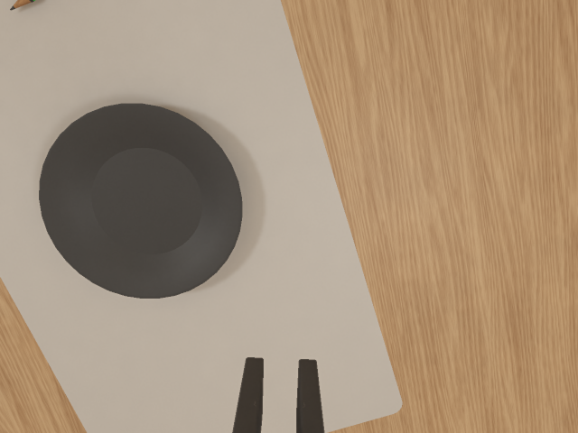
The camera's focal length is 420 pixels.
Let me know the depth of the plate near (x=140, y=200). 40.5 cm
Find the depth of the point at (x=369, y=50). 37.7 cm
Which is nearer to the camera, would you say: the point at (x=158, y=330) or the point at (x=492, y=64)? the point at (x=492, y=64)
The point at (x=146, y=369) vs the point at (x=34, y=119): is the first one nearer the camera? no
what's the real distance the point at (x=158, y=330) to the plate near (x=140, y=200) 14.3 cm
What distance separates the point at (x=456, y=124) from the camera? 39.6 cm
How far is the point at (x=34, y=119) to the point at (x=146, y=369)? 27.7 cm
